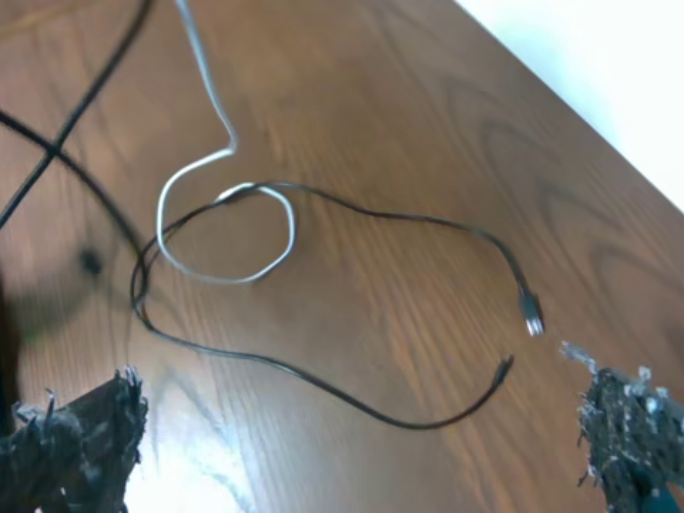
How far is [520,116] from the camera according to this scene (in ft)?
1.90

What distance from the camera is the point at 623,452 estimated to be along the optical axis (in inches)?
3.27

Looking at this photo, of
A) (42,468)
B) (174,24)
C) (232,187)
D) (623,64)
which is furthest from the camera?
(174,24)

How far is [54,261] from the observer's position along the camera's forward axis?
1.895 ft

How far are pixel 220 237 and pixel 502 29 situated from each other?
18.59 inches

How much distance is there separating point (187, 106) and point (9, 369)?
403 mm

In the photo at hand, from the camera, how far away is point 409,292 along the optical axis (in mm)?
495

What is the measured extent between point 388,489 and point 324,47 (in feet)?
1.94

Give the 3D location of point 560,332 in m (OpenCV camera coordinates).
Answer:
(0.218, 0.076, 0.454)

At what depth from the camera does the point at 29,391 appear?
1.661 ft

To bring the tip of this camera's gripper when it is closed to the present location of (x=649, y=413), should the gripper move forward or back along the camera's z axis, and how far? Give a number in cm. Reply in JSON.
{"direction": "back", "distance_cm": 2.0}

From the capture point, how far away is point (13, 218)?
61.8 centimetres

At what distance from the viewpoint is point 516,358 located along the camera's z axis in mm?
450

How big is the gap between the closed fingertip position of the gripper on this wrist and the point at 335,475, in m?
0.37

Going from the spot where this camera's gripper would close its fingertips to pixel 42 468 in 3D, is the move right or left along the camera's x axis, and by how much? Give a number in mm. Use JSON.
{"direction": "left", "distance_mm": 47}

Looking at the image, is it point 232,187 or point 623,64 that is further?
point 232,187

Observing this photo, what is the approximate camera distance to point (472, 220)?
1.716 feet

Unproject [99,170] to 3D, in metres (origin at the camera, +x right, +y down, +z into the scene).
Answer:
(-0.332, -0.118, 0.636)

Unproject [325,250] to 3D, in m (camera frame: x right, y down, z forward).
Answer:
(-0.018, -0.007, 0.532)

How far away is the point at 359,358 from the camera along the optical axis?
1.546ft

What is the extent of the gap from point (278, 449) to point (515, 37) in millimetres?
586

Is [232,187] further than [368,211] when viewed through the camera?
Yes

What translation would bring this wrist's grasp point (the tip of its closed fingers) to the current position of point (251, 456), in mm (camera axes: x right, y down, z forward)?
(-88, 157, 349)

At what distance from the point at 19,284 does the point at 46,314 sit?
63mm

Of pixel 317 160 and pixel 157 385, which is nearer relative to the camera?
pixel 157 385

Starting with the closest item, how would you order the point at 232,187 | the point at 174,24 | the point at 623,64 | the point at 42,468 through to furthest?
1. the point at 42,468
2. the point at 623,64
3. the point at 232,187
4. the point at 174,24
